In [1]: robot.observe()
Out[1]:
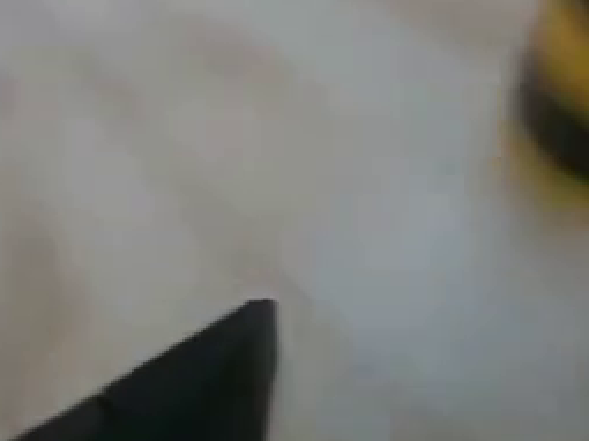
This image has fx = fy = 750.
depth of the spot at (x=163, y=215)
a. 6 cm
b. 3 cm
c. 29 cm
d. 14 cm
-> d. 14 cm
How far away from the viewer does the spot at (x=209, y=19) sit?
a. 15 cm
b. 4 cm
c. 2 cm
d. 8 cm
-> a. 15 cm
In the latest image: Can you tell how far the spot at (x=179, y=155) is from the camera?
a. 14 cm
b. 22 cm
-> a. 14 cm
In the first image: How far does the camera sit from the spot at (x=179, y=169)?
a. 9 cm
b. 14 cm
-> b. 14 cm
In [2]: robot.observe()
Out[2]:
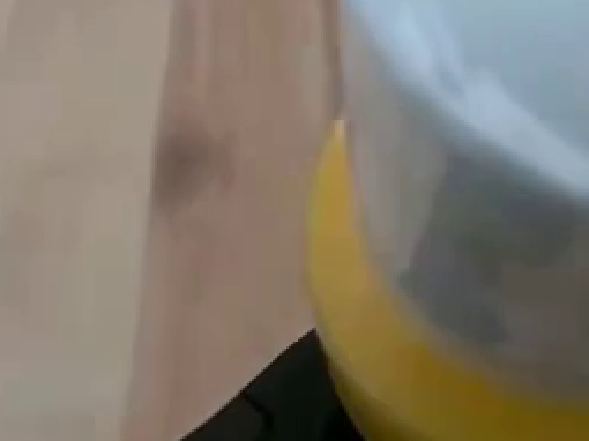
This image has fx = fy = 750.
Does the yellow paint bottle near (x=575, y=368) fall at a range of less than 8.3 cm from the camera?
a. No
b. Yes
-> b. Yes
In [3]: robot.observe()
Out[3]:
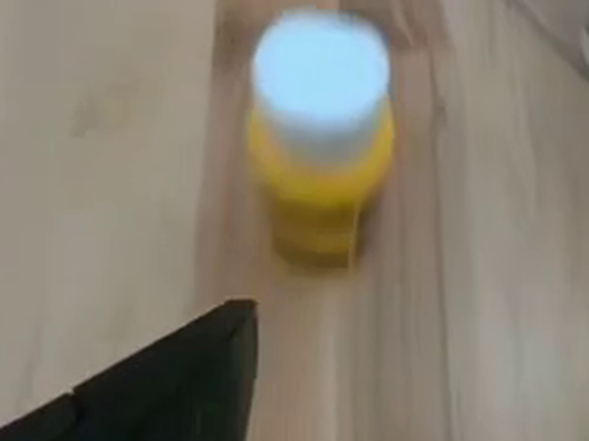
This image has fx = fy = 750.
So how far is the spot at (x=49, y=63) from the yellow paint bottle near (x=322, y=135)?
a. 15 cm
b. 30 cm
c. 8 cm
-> a. 15 cm
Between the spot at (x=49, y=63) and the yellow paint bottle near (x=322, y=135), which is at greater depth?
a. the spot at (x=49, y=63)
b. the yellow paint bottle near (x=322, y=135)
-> a. the spot at (x=49, y=63)
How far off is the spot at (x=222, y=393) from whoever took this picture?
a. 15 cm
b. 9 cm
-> b. 9 cm
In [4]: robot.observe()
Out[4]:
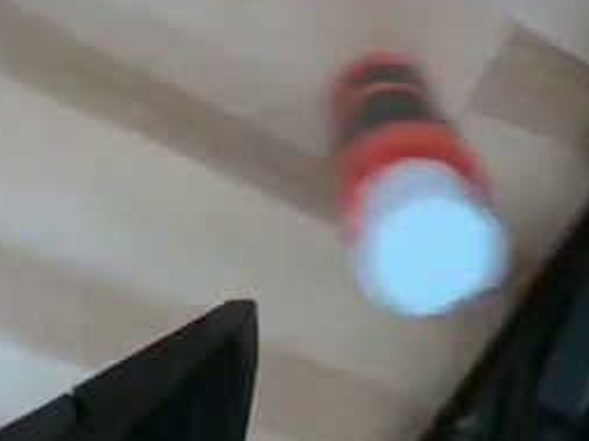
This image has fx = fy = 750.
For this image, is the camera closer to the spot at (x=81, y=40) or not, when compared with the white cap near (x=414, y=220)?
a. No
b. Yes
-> a. No
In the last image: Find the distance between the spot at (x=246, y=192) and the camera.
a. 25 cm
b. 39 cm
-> a. 25 cm
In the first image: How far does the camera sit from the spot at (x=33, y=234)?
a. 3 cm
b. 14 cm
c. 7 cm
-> b. 14 cm
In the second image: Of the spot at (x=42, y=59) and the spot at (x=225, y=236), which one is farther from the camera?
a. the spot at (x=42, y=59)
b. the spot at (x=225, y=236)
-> a. the spot at (x=42, y=59)
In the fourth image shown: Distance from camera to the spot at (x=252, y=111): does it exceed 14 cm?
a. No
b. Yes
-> b. Yes
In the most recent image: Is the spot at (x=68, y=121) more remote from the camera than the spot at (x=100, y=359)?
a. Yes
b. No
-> b. No
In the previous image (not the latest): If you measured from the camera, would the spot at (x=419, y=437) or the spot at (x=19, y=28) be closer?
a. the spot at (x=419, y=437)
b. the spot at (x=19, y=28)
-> a. the spot at (x=419, y=437)
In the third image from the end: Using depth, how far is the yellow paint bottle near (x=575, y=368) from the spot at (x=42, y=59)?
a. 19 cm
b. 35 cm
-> a. 19 cm
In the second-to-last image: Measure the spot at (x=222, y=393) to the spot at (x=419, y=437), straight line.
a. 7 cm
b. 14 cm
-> b. 14 cm
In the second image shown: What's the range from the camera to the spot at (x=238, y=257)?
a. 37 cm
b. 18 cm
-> b. 18 cm
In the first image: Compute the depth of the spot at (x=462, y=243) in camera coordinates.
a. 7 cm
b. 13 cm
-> b. 13 cm
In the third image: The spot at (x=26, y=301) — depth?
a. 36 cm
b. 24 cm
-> b. 24 cm
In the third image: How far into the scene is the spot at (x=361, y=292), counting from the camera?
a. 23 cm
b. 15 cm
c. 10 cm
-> a. 23 cm
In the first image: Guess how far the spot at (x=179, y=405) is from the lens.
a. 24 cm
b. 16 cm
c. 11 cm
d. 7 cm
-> d. 7 cm
